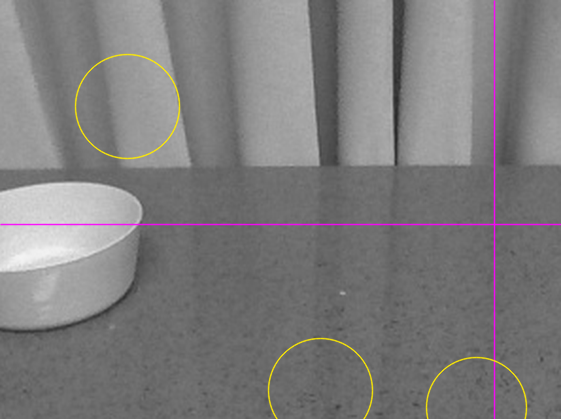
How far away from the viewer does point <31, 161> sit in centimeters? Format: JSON {"estimate_cm": 67.5}
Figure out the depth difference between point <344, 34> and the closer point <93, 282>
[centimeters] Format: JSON {"estimate_cm": 19.4}
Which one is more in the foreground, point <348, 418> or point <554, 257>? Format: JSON {"estimate": "point <348, 418>"}
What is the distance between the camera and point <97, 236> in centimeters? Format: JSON {"estimate_cm": 49.2}
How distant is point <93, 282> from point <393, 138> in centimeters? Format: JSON {"estimate_cm": 32.3}
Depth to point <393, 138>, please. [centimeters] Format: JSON {"estimate_cm": 64.9}
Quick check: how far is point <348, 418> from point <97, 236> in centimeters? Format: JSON {"estimate_cm": 22.6}
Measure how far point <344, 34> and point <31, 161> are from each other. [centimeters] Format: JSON {"estimate_cm": 29.2}
